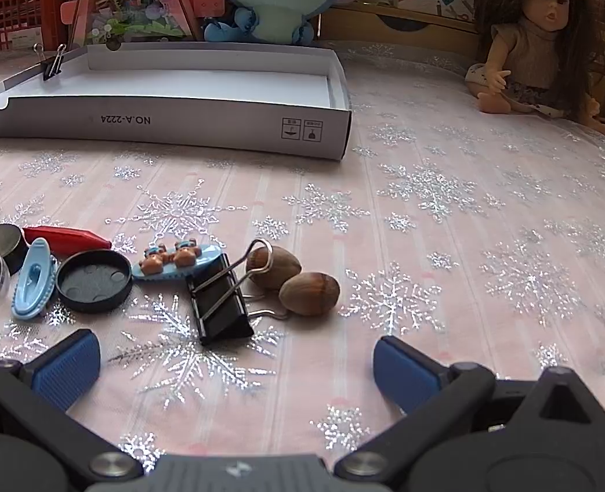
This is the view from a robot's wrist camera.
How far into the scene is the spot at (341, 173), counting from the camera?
27.4 centimeters
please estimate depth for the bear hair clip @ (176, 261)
16.9 centimeters
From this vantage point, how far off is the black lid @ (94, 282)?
16.6 centimeters
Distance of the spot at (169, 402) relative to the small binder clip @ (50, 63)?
39.2 centimeters
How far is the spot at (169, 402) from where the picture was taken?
13.1 centimeters
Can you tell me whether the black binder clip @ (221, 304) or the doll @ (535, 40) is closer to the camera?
The black binder clip
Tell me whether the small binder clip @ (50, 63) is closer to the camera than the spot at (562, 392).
Nope
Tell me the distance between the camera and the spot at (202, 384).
13.9 centimeters
